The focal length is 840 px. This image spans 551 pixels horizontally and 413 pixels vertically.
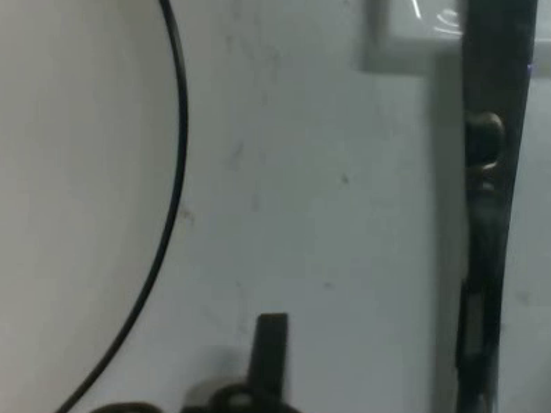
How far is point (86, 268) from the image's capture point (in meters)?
0.22

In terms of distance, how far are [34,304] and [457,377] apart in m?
0.11

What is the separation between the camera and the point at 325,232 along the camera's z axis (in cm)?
21.7

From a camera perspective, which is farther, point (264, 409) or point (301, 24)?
point (301, 24)

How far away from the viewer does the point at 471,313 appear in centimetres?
21.1

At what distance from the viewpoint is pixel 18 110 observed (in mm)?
219

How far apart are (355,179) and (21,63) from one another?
0.09m

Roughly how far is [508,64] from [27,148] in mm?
123

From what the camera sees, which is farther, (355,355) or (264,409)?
(355,355)

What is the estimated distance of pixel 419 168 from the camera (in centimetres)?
21.6

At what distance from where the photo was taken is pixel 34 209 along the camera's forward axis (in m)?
0.22

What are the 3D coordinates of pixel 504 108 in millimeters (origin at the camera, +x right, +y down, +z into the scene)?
(58, -25, 208)

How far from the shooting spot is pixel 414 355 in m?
0.21

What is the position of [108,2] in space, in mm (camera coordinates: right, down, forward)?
(-42, -52, 216)

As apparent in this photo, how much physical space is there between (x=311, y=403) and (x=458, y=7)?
106mm

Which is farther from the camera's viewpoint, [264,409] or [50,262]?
[50,262]

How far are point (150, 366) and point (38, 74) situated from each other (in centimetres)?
8.0

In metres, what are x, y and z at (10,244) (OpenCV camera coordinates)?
(-0.067, 0.010, 0.219)

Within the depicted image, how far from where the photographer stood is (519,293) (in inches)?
8.41

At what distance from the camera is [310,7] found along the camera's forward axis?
0.717ft
